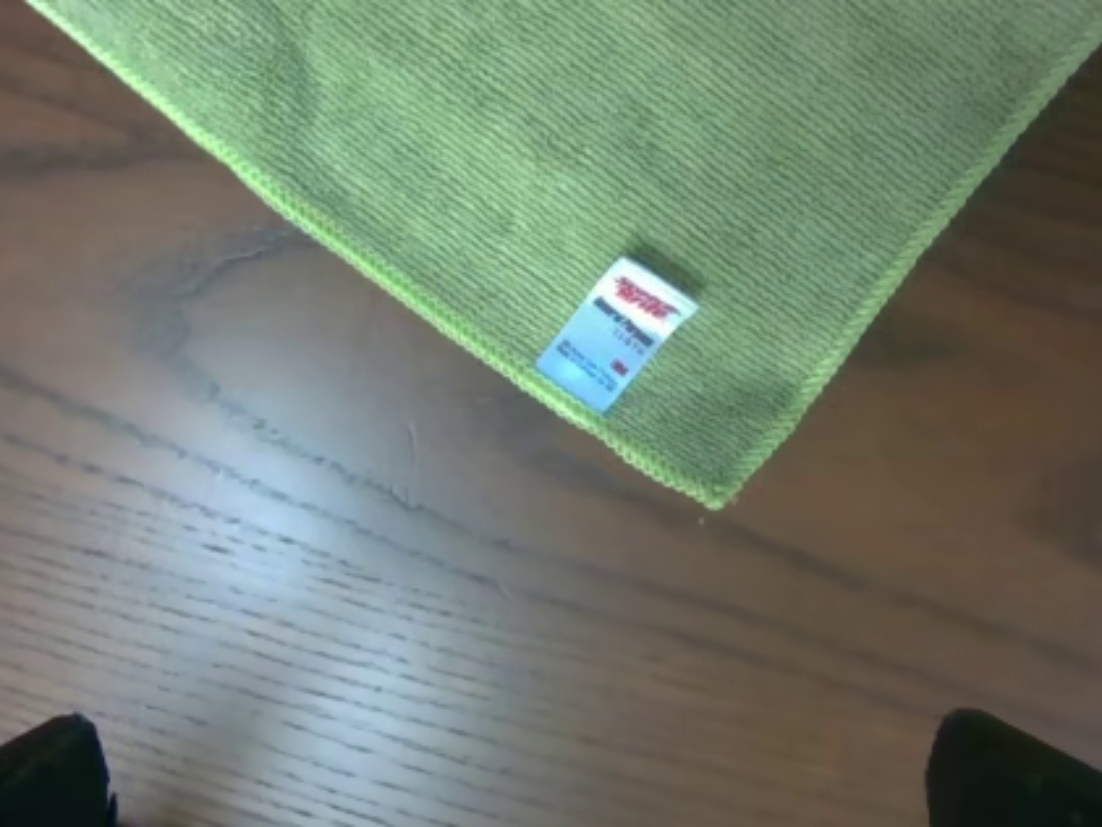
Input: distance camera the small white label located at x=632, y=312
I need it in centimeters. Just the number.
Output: 20.4
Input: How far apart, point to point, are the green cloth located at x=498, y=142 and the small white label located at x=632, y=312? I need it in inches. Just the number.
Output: 2.0
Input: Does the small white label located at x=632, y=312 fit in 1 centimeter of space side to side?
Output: No
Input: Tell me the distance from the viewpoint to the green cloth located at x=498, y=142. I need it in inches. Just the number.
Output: 7.9
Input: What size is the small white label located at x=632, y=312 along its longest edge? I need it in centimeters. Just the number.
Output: 3.4
